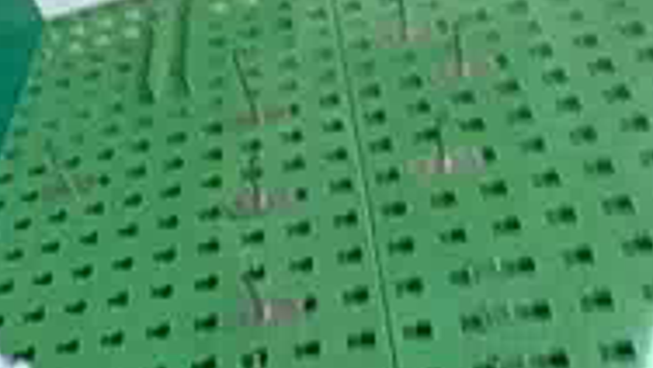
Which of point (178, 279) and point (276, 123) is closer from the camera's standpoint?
point (178, 279)

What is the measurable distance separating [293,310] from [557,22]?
49.1cm

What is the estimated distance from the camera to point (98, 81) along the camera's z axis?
109.3 centimetres

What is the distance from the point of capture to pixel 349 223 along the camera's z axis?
80.0cm

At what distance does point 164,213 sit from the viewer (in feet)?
2.796

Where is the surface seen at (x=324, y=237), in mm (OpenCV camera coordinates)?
(-5, 55, 776)

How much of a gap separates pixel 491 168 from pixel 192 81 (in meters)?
0.444

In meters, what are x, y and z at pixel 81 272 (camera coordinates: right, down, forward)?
(-0.280, 0.101, 0.828)

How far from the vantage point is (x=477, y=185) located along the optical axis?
78.3 centimetres

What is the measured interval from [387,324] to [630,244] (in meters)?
0.225

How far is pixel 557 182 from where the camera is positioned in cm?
78.2

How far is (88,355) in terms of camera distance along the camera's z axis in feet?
2.394

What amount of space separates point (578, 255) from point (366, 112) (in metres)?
0.301

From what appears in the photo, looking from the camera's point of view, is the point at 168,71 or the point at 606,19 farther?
the point at 168,71

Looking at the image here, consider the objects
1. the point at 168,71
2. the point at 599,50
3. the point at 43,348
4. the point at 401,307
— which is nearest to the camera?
the point at 401,307

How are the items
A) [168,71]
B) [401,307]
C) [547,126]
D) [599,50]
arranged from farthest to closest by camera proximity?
[168,71], [599,50], [547,126], [401,307]

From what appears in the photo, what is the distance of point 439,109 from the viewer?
87.7 centimetres

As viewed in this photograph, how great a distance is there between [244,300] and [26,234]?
0.325m

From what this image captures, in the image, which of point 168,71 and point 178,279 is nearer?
point 178,279

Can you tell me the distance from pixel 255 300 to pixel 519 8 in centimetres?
51.7

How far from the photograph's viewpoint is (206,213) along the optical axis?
845 mm

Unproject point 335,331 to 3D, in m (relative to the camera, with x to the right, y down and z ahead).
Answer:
(0.006, 0.135, 0.693)

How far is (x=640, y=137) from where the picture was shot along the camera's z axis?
0.782m
